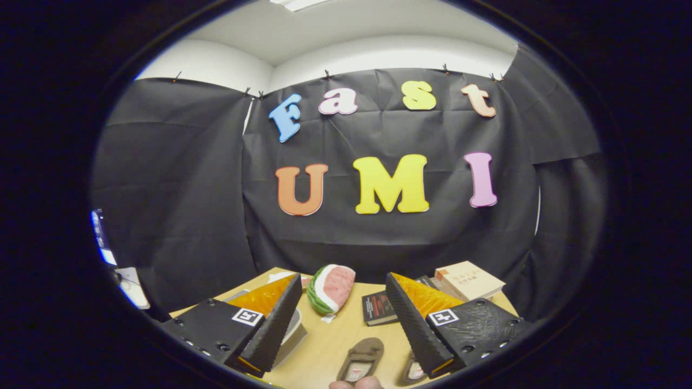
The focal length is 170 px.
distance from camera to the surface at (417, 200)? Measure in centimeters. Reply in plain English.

The depth of the surface at (417, 200) is 77.1 cm.

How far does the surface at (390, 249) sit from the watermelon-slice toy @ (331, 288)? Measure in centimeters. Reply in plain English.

A string stretched from the watermelon-slice toy @ (331, 288) to the surface at (390, 249) would measure 37.7 cm.

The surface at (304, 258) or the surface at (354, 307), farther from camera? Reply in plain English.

From the camera's viewpoint, the farther of the surface at (304, 258) and the surface at (354, 307) is the surface at (304, 258).

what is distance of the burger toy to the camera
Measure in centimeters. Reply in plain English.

I can't tell, because I don't see any burger toy.

